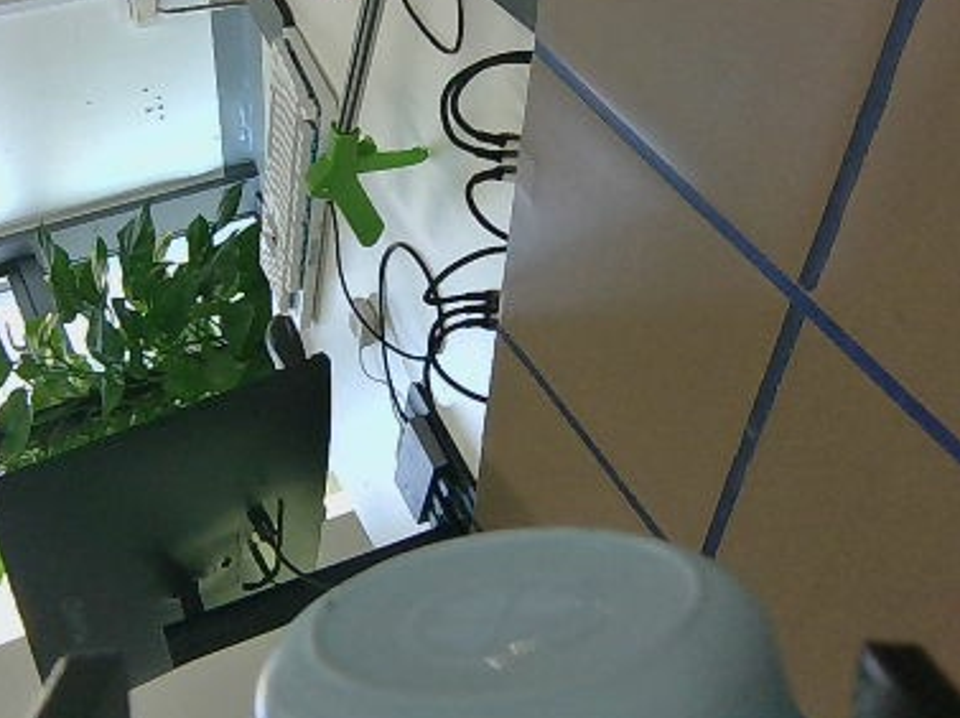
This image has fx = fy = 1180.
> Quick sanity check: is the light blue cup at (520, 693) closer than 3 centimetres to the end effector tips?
no
